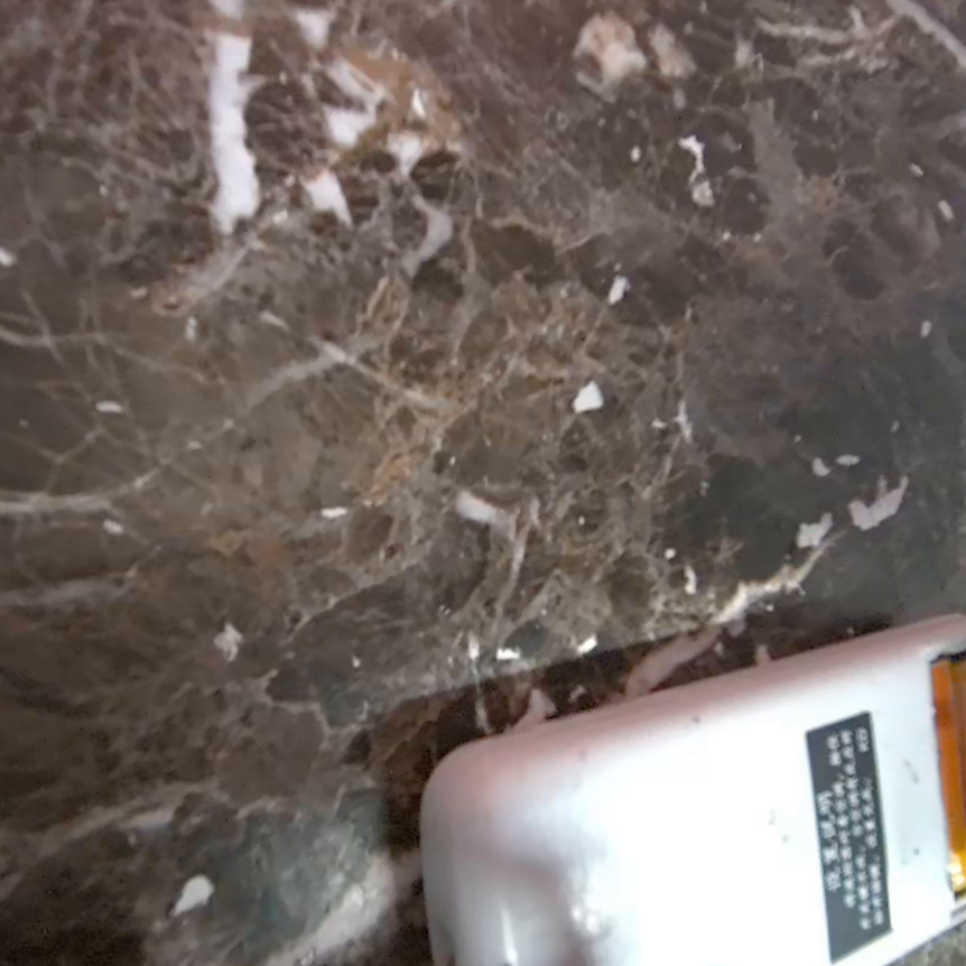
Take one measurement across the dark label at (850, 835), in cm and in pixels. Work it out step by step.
Actual size ≈ 3.7 cm
Opposite edges: (838, 721), (863, 945)
Size in pixels = √((863 − 838)² + (945 − 721)²) = 225 px
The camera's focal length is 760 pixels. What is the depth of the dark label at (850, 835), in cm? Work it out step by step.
Distance from the camera = focal length × actual size / size in pixels = 760 × 3.7 / 225 = 12.5 cm
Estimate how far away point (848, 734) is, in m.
0.13
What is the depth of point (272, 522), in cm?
10.6
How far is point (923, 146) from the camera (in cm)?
17.6
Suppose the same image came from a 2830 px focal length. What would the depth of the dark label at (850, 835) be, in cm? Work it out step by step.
Distance from the camera = focal length × actual size / size in pixels = 2830 × 3.7 / 225 = 46.5 cm
